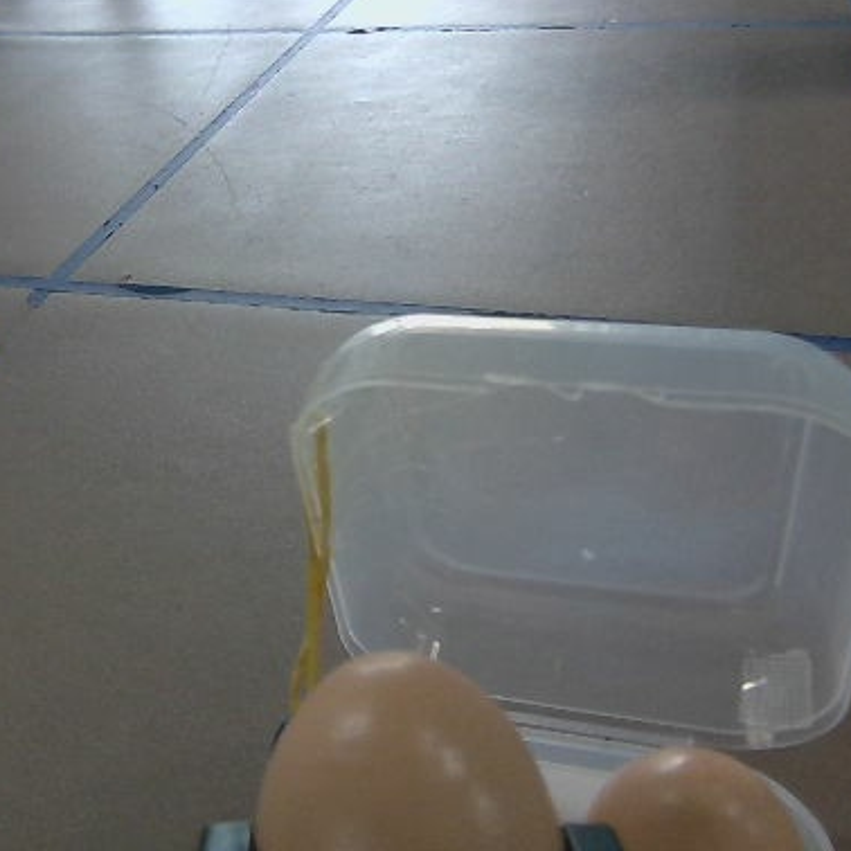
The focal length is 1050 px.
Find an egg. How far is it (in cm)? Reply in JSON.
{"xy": [397, 759], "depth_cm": 14.7}
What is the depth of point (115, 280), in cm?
51.7
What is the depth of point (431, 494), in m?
0.24
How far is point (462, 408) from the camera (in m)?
0.23
